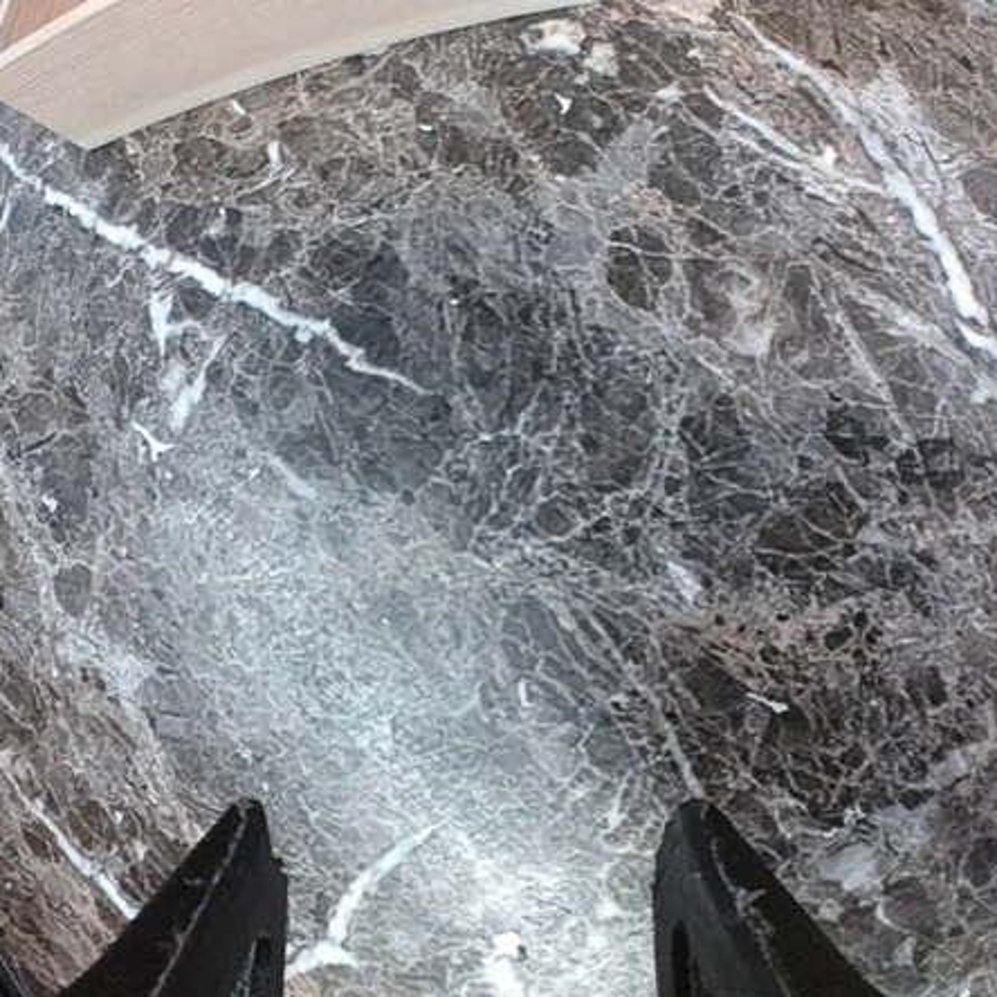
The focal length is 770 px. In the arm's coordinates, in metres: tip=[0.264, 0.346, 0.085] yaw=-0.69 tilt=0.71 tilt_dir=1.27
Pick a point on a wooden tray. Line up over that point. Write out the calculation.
Wooden tray: pixel (97, 68)
Spot straight below the gripper: (591, 704)
Gap right in the image: about -0.129 m
Gap up in the image: about 0.171 m
Image right, in the arm's axes = (cos(yaw), sin(yaw)) = (cos(-0.69), sin(-0.69)) = (0.771, -0.637)
Image up, in the arm's axes = (-sin(yaw), cos(yaw)) = (0.637, 0.771)
Move = gap right * image right + gap up * image up = -0.129 * (0.771, -0.637) + 0.171 * (0.637, 0.771) = (0.009, 0.214) m
New position = tip + move = (0.264, 0.346) + (0.009, 0.214) = (0.273, 0.560) m
Distance to move = sqrt(0.009^2 + 0.214^2) = 0.214 m
Lined up already (within 0.02 m)? 0.214 >= 0.02, so no
